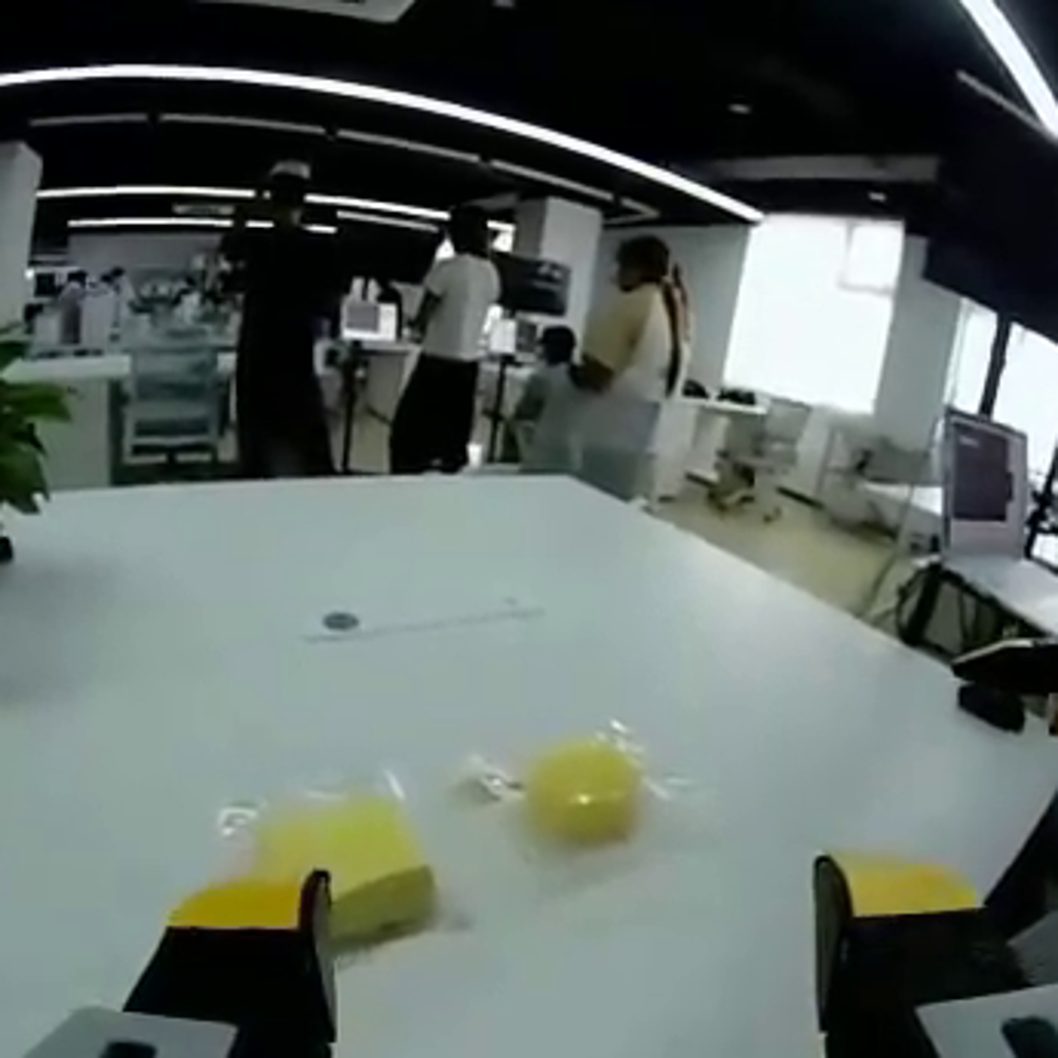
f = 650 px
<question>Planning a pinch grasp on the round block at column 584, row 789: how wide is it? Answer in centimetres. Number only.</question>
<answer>8.6</answer>
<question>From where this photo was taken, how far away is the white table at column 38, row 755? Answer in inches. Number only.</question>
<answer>14.3</answer>
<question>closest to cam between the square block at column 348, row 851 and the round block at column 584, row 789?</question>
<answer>square block</answer>
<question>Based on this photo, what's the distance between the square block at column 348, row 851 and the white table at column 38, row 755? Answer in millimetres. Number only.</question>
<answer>290</answer>
